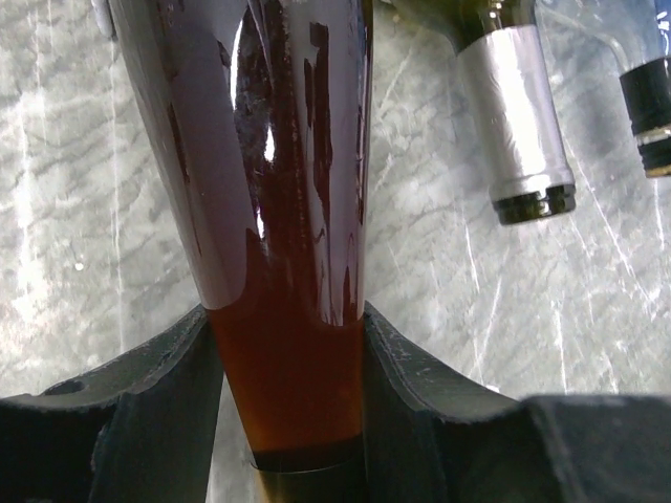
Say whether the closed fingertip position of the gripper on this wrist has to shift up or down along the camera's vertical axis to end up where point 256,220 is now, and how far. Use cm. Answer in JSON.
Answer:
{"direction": "up", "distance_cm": 2.5}

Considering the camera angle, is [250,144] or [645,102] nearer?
[250,144]

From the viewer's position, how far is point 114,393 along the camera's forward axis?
68 millimetres

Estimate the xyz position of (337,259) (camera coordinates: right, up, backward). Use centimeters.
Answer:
(0.0, -0.2, -11.2)

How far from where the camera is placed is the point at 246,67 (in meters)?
0.10

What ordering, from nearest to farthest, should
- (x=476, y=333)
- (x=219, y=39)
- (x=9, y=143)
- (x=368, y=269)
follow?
(x=219, y=39)
(x=9, y=143)
(x=368, y=269)
(x=476, y=333)

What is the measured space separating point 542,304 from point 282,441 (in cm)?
16.8

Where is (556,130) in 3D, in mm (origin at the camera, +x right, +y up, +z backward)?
(78, 43, -165)

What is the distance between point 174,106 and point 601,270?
0.24 metres

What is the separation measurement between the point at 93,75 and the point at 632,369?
0.976ft

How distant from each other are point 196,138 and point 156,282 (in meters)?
0.08

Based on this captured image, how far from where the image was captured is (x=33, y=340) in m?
0.14

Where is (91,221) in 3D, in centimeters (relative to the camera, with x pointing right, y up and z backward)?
(-8.5, 1.0, -15.3)

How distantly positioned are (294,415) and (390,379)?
0.131ft

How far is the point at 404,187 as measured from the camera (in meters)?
0.21

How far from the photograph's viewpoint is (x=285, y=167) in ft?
0.33

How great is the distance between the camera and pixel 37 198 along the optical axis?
5.77 inches

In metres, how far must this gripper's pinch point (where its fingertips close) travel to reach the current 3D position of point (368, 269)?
0.06

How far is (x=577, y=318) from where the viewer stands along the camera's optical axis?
242mm

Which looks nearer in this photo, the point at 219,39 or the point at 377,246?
the point at 219,39

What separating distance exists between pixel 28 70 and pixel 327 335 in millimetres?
138

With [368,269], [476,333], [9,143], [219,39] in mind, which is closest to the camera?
[219,39]

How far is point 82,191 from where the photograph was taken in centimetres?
15.2

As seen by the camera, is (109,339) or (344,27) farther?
(109,339)

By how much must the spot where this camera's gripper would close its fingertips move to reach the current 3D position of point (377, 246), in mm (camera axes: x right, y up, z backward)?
(32, 20, -49)

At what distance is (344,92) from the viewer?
10.7 cm

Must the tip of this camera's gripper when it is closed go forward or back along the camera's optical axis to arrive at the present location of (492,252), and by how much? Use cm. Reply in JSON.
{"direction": "forward", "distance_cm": 7.4}
